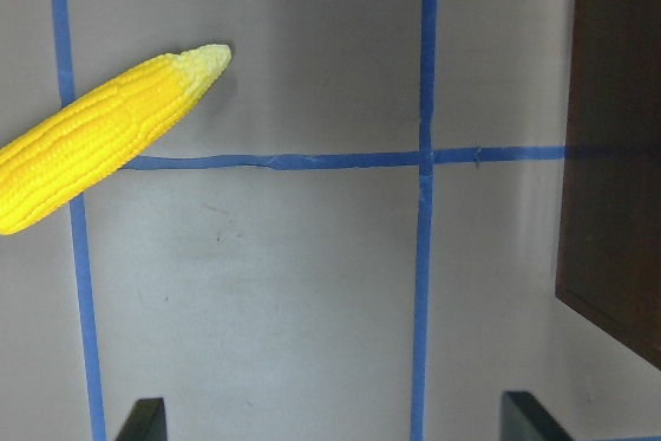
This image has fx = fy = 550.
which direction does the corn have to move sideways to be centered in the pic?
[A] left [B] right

B

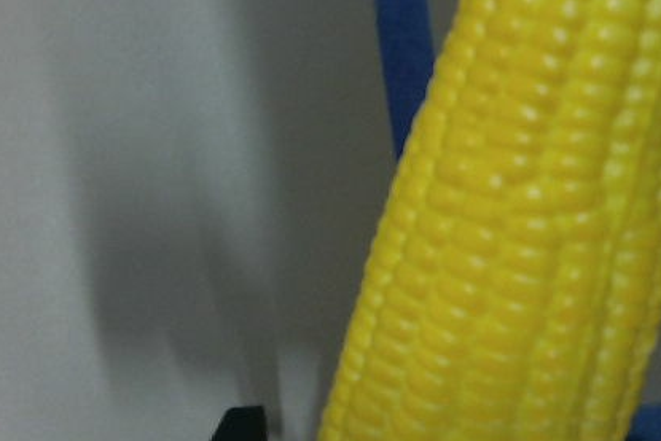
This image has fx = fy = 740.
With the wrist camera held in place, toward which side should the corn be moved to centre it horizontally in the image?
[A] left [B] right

A

